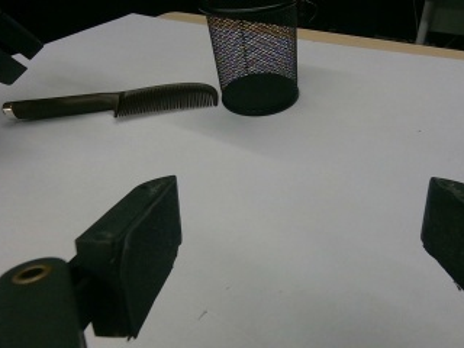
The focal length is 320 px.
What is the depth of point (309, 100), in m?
0.33
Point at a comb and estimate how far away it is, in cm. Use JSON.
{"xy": [174, 97], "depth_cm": 33.5}
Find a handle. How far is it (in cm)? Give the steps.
Pixel: (38, 109)
Opposite edges: (5, 112), (116, 101)
Size in the image = sqrt((116 - 5)^2 + (112 - 101)^2) = 112 px
Actual size: about 11.3 cm
Distance from the camera = focal length * actual size / size in the image = 320 * 11.3 / 112 = 32.3 cm
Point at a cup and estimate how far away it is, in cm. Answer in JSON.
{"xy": [251, 25], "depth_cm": 25.4}
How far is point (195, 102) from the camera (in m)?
0.33
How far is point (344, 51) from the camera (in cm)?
41.3
